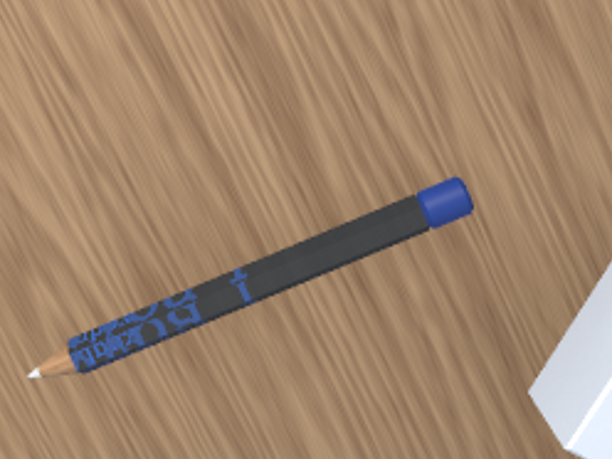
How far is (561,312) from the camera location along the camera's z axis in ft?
0.745

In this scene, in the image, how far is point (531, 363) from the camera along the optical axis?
0.755 feet

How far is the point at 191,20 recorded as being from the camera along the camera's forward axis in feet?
0.683

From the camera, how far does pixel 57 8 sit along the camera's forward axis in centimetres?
20.6

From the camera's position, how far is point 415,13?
20.9 centimetres

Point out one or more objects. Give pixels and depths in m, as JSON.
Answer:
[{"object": "pencil", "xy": [262, 280], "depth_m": 0.214}]

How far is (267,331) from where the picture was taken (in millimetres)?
226

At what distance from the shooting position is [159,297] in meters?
0.223

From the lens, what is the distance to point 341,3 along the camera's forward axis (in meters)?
0.208
